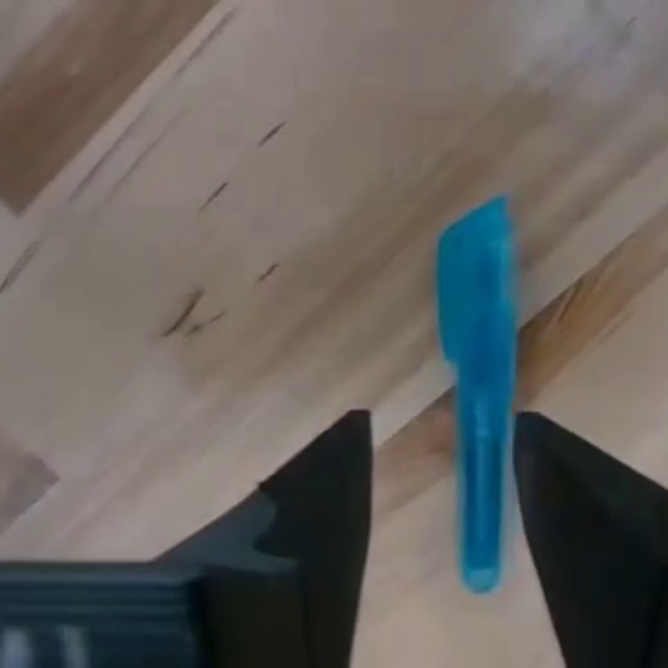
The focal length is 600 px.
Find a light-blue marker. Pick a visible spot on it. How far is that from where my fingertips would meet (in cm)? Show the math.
Where the fingertips would meet: at (453, 445), depth ≈ 11.0 cm
Light-blue marker: at (477, 353), depth ≈ 12.6 cm
Ahead = object depth - fingertip depth = 12.6 - 11.0 = 1.6 cm
Right of the fingertips ≈ 0.7 cm
Down from the fingertips ≈ -1.6 cm
Distance = √(ahead² + right² + down²) = √(1.6² + 0.7² + (-1.6)²) = 2.4 cm
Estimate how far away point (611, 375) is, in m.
0.135
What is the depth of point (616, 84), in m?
0.118
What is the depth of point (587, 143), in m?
0.121
